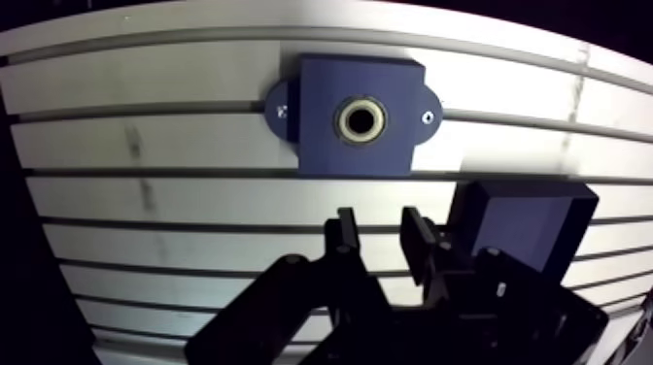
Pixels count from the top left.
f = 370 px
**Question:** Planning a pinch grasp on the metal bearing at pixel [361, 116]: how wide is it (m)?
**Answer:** 0.03

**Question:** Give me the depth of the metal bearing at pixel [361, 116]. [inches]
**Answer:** 9

